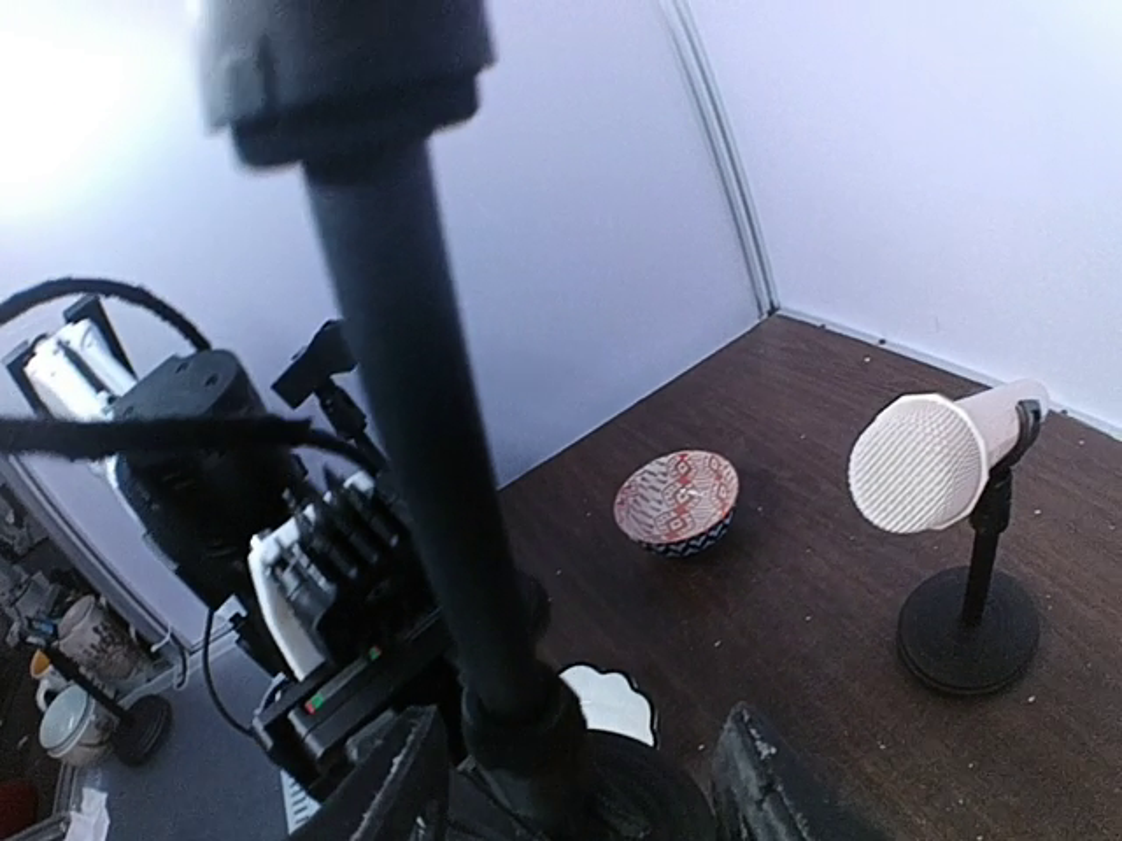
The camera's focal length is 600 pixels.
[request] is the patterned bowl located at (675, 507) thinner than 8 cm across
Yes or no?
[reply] No
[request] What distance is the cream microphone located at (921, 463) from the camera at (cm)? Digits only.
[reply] 17.0
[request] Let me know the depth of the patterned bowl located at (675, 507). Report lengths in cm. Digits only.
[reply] 57.7
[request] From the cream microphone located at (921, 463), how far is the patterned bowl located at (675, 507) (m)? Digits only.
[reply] 0.414
